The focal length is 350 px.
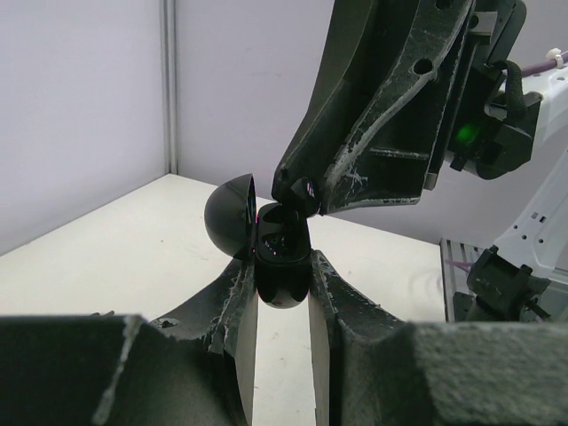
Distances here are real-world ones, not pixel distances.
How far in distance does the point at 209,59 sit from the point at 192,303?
846mm

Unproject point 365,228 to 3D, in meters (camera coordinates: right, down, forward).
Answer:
(0.185, 0.028, 0.800)

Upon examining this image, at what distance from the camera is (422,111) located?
170 millimetres

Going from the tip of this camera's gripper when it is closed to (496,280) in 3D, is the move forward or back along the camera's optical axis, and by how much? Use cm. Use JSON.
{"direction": "forward", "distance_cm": 30.9}

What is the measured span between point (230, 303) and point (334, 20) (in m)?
0.156

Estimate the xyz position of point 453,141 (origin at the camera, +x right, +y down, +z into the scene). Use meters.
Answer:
(0.135, -0.060, 0.275)

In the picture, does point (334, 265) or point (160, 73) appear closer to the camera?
point (334, 265)

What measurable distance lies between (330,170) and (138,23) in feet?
2.610

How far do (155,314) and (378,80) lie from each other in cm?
44.9

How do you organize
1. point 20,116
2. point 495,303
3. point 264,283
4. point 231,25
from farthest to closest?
point 231,25 > point 20,116 > point 495,303 > point 264,283

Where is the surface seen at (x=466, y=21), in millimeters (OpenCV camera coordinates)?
(85, -91, 161)

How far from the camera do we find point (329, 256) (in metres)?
0.680

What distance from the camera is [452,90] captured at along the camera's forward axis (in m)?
0.178

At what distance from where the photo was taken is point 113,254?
601mm

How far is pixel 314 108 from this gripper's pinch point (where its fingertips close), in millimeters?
67

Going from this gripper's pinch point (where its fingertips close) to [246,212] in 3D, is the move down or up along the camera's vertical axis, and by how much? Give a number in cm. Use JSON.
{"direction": "up", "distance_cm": 1.9}

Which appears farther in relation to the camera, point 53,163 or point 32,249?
point 53,163

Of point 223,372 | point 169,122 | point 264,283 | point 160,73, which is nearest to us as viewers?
point 223,372

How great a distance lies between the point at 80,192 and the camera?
0.707 m

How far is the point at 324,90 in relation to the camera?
158 mm

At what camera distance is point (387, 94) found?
5.79 inches

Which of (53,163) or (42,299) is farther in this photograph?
(53,163)

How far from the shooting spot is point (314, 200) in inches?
5.07

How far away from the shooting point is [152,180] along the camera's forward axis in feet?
2.987

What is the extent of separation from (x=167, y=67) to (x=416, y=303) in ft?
2.514

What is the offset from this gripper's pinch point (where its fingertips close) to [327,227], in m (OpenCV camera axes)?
(0.097, 0.007, 0.633)

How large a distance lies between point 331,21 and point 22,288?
0.561 meters
